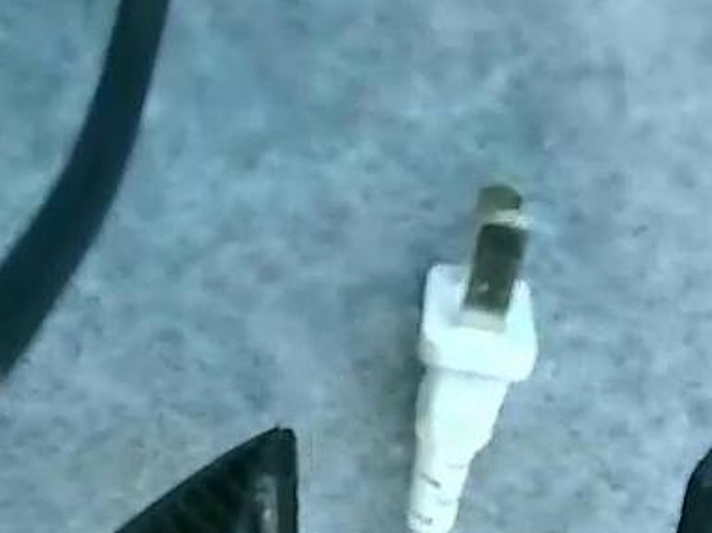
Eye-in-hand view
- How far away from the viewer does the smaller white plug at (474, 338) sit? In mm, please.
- 113 millimeters.
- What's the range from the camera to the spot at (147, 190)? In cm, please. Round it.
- 12 centimeters.
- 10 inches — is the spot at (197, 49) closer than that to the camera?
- Yes.
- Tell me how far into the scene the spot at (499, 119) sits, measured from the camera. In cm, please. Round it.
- 12 centimeters.
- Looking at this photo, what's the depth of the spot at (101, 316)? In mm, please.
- 122 millimeters.
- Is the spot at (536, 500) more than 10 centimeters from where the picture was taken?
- Yes.
